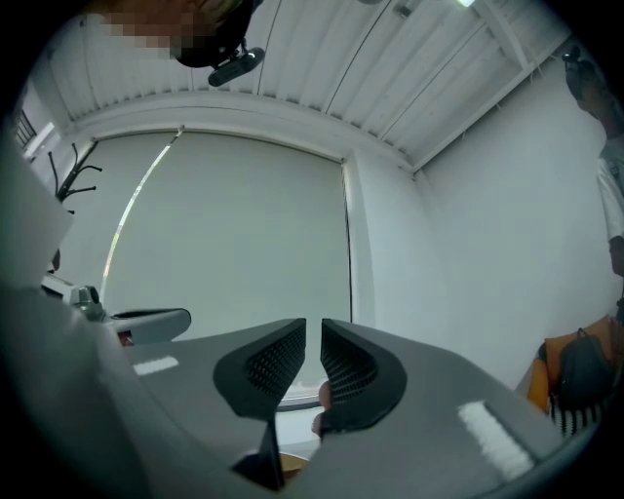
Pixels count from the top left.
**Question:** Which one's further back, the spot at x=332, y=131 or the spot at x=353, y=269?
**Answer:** The spot at x=332, y=131.

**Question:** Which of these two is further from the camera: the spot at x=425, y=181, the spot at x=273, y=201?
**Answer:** The spot at x=425, y=181.

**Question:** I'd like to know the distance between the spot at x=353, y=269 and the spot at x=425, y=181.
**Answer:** 1488 millimeters.

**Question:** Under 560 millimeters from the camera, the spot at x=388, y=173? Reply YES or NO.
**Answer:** NO.

